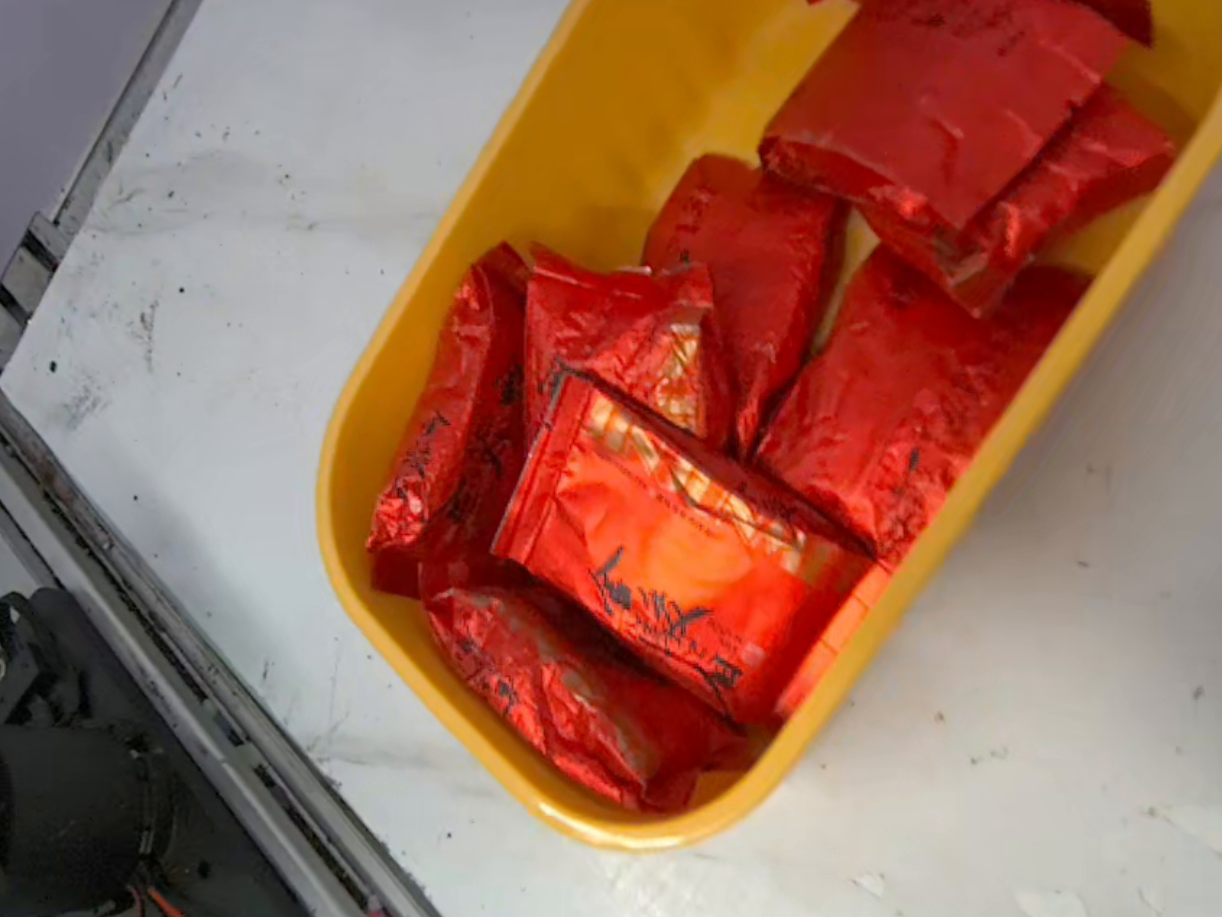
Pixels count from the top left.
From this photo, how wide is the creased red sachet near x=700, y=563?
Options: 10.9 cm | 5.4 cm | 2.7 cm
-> 5.4 cm
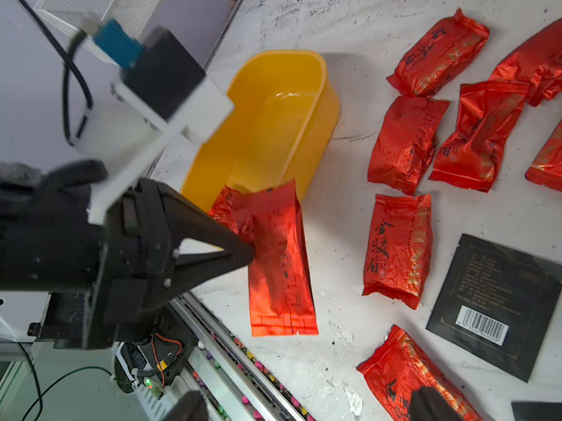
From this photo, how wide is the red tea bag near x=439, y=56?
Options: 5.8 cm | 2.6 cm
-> 5.8 cm
